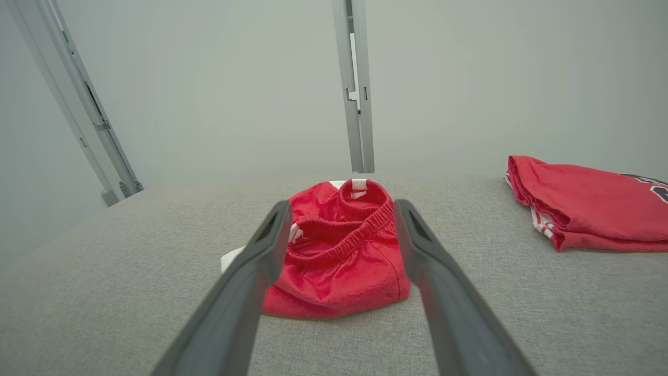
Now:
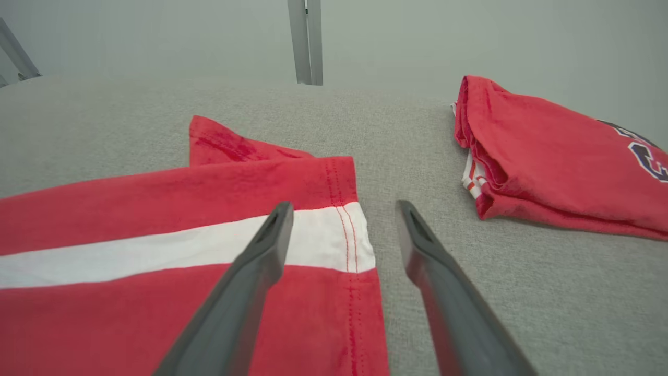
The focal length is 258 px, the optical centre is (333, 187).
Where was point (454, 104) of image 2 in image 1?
[505, 176]
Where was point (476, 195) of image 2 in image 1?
[549, 235]
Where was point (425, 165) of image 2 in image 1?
[502, 220]
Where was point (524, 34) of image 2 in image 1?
[539, 115]
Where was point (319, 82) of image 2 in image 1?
[371, 170]
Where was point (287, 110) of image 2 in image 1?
hidden
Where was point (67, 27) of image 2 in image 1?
[168, 145]
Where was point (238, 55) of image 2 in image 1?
[305, 156]
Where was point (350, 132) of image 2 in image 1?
[435, 203]
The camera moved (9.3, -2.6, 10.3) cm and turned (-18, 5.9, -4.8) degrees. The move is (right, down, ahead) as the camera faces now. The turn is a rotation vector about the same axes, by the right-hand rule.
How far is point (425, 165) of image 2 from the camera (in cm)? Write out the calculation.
Same point in image 1: (502, 220)
Lens distortion: small
Without the rotation = (502, 220) rotated by (18, -5.9, 4.8) degrees = (467, 151)
Parallax in x = 467 - 425 = 42 px
Pixels from centre = 467 - 333 = 134 px
Depth = (focal length × move right - pixels from centre × move ahead) / parallax = (258 × 9.3 - 134 × 10.3) / 42 = (2399.4 - 1380.2) / 42 = 1019.2 / 42 = 24.3 cm
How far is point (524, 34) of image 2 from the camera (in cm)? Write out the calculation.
Same point in image 1: (539, 115)
Lens distortion: too large to triangulate
Depth ≈ 51.9 cm
